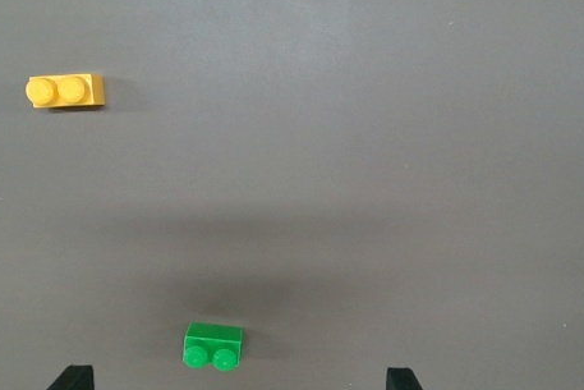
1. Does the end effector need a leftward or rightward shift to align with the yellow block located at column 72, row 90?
For the yellow block located at column 72, row 90, it's left.
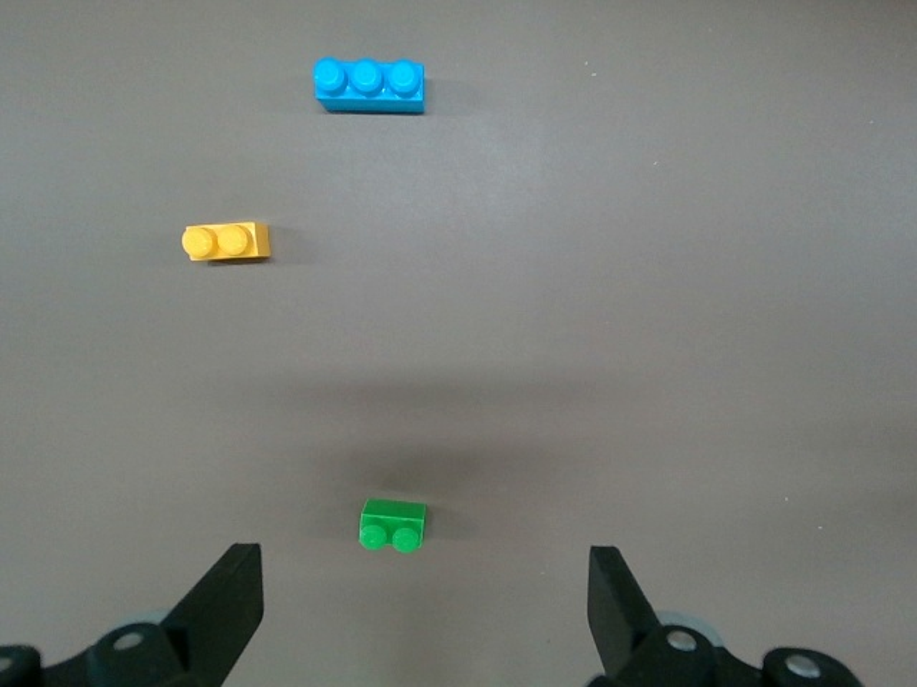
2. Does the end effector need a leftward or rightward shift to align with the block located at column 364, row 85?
For the block located at column 364, row 85, it's left.
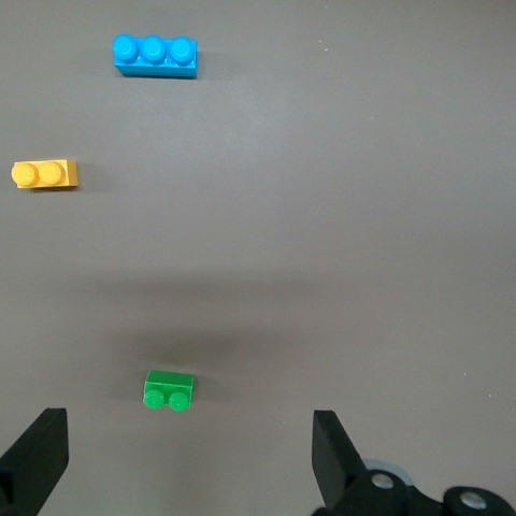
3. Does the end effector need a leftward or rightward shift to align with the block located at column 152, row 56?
For the block located at column 152, row 56, it's left.
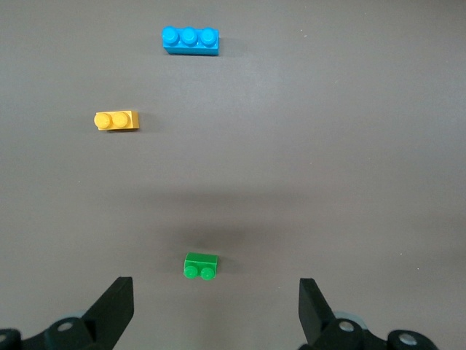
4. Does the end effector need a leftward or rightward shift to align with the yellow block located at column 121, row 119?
For the yellow block located at column 121, row 119, it's left.
